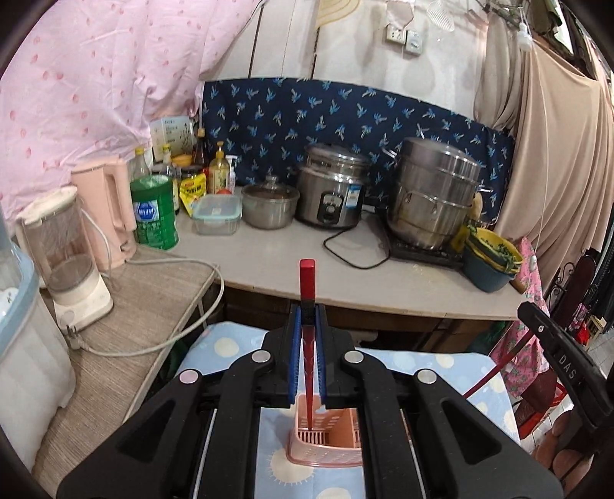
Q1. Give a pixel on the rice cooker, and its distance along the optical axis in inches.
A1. (332, 192), 28 in

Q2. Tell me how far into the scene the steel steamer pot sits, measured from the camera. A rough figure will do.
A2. approximately 23 in

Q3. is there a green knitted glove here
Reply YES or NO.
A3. NO

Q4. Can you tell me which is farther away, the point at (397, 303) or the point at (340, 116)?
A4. the point at (340, 116)

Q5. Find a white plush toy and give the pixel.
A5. I don't see any white plush toy in this image.

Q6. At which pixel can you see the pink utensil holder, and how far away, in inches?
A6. (326, 447), 6 in

